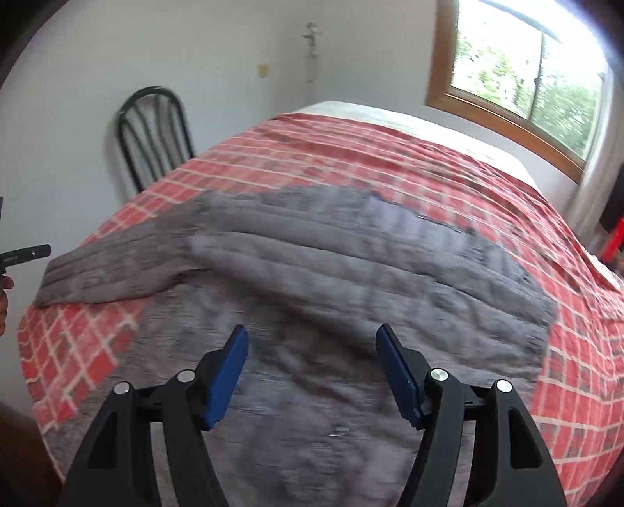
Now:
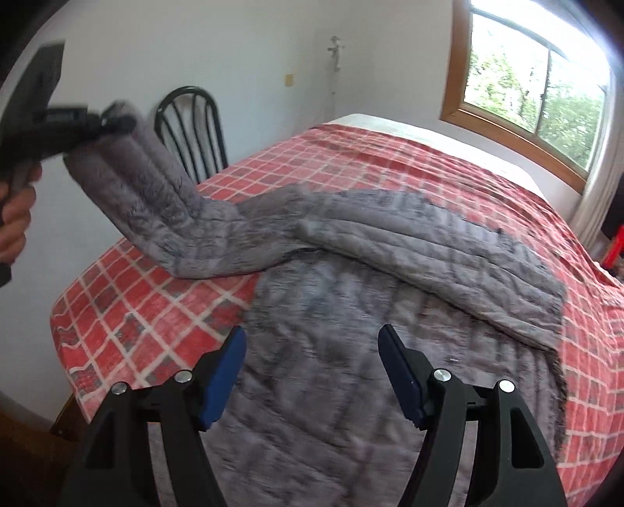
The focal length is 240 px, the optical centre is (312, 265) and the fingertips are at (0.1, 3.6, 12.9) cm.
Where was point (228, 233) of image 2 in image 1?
[138, 250]
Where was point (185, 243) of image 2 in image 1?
[101, 264]
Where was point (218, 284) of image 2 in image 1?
[123, 306]
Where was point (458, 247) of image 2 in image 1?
[392, 261]
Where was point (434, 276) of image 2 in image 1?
[334, 309]
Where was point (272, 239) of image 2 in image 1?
[167, 259]
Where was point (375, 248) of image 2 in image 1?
[262, 270]
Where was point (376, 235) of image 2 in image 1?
[269, 252]
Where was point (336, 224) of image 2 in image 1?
[228, 239]
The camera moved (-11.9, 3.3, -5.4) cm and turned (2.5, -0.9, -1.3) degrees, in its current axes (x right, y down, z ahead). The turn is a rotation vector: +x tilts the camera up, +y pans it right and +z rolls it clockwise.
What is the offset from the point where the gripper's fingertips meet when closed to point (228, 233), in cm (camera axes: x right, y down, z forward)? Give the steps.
Match in image 1: (138, 250)
Lens distortion: too large to triangulate
Depth ≈ 33.3 cm
Right of the camera ≈ -12.2 cm
Down from the camera ≈ -4.8 cm
From the fingertips = (right, down, depth) - fingertips = (-12.2, -4.8, 33.3) - (0.1, 3.6, 12.9) = (-12.3, -8.4, 20.4) cm
Between the fingers? no
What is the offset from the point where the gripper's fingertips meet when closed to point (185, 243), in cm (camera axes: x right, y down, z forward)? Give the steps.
Match in image 1: (101, 264)
Lens distortion: too large to triangulate
Depth ≈ 30.4 cm
Right of the camera ≈ -18.0 cm
Down from the camera ≈ -3.1 cm
From the fingertips = (right, down, depth) - fingertips = (-18.0, -3.1, 30.4) - (0.1, 3.6, 12.9) = (-18.1, -6.7, 17.5) cm
Between the fingers? no
